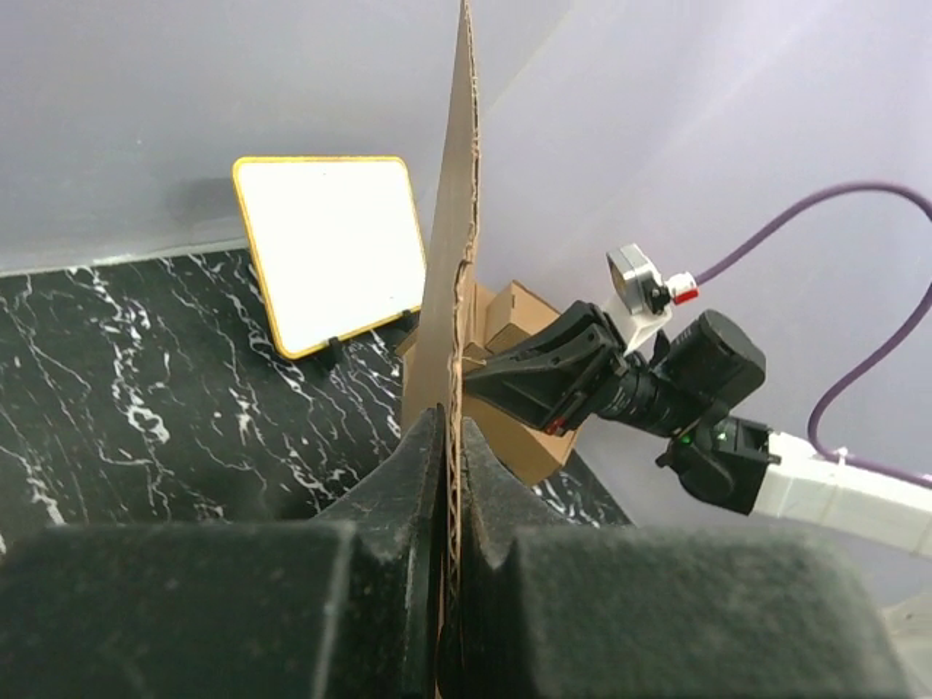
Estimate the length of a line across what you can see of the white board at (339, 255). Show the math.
True size ≈ 20.8 cm
Endpoints: (316, 158), (358, 332)
Size in pixels = √((358 - 316)² + (332 - 158)²) = 179 px
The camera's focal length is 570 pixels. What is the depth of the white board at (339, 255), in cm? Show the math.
Depth = focal length × true size / size in pixels = 570 × 20.8 / 179 = 66.2 cm
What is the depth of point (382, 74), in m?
0.680
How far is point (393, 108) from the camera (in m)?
0.749
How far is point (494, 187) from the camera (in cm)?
92.4
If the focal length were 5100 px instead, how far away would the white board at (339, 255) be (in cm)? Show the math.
Depth = focal length × true size / size in pixels = 5100 × 20.8 / 179 = 592.6 cm
